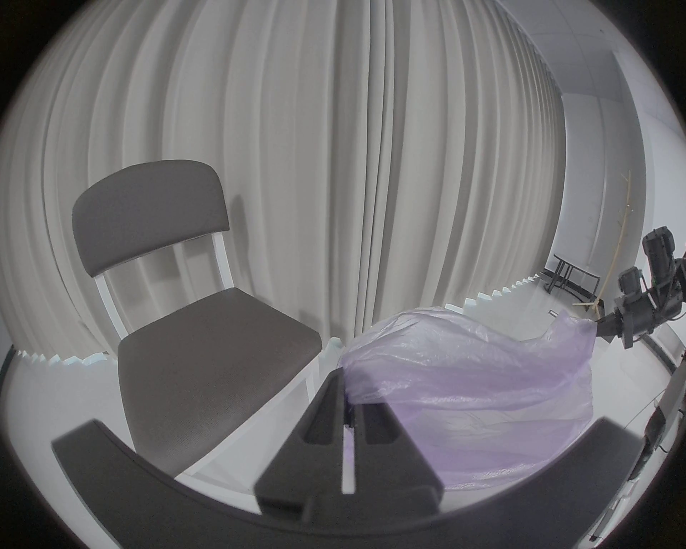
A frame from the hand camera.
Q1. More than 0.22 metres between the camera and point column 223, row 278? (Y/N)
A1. Y

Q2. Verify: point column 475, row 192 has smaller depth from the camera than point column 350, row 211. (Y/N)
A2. N

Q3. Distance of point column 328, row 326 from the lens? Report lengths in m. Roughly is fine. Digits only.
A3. 0.84

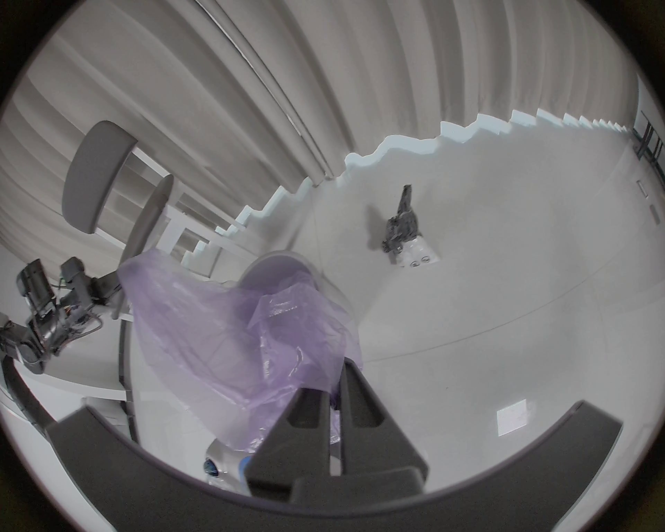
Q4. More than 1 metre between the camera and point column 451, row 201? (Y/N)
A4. N

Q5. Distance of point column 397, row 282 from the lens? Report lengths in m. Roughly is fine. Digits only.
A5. 0.46

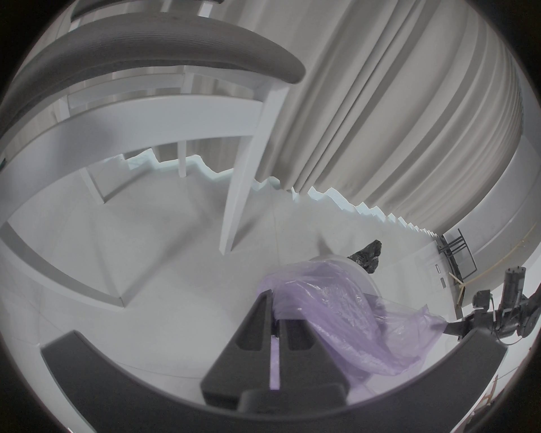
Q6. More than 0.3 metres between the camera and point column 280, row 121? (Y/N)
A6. Y

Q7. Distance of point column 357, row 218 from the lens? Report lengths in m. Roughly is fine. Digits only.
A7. 0.81

